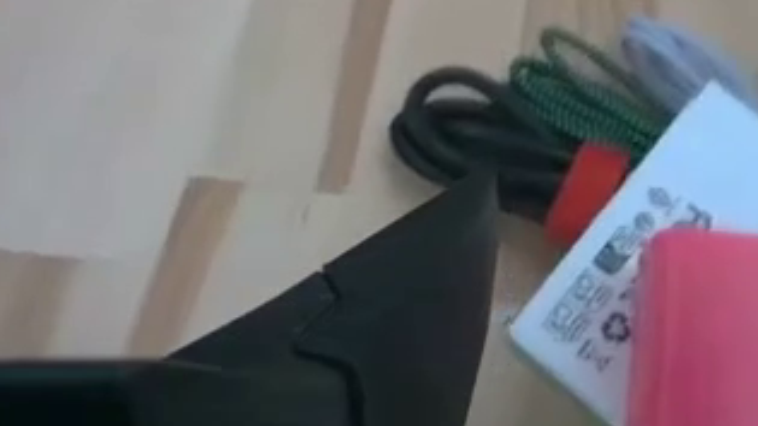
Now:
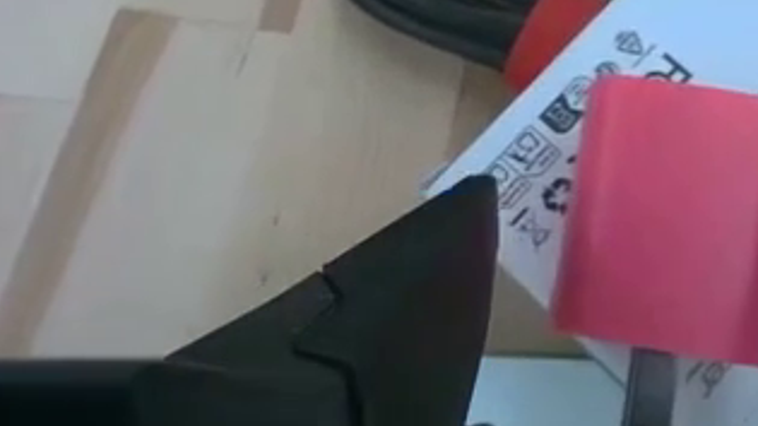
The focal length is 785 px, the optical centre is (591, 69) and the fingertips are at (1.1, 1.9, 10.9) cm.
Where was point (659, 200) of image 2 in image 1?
[718, 324]
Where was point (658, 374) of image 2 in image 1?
out of view
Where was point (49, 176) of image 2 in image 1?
[133, 331]
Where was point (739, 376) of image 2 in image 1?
out of view
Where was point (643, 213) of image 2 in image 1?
[698, 335]
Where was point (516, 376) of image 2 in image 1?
out of view
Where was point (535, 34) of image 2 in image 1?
[574, 191]
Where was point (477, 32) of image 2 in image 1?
[521, 190]
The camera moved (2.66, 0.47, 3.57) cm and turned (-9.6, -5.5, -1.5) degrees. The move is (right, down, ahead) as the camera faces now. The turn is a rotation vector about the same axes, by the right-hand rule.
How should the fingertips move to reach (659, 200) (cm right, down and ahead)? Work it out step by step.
Match in image 1: (718, 324)
Lens distortion: small
Corrected for the turn = (718, 324) rotated by (9.6, 5.5, 1.5) degrees = (785, 192)
Disparity in x = 785 − 659 = 126 px
Pixels from centre = 785 − 591 = 194 px
Depth = (focal length × move right − pixels from centre × move ahead) / disparity = (785 × 2.66 − 194 × 3.57) / 126 = (2088.1 − 692.58) / 126 = 1395.52 / 126 = 11.1 cm
Right of the camera = (x − centre x) × depth / focal length = (659 − 591) × 11.1 / 785 = 1.0 cm
Down from the camera = (y − centre y) × depth / focal length = (200 − 69) × 11.1 / 785 = 1.9 cm
Offset = (right, down, depth) − fingertips = (1.0, 1.9, 11.1) − (1.1, 1.9, 10.9) = (-0.1, 0.0, 0.2) cm
Between the fingers? yes
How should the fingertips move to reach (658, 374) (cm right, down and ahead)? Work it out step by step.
Match in image 1: out of view, so can't triangulate
Depth by eye ≈ 11.5 cm
Right of the camera = (x − centre x) × depth / focal length = (658 − 591) × 11.5 / 785 = 1.0 cm
Down from the camera = (y − centre y) × depth / focal length = (374 − 69) × 11.5 / 785 = 4.5 cm
Offset = (right, down, depth) − fingertips = (1.0, 4.5, 11.5) − (1.1, 1.9, 10.9) = (-0.1, 2.6, 0.6) cm
Between the fingers? no
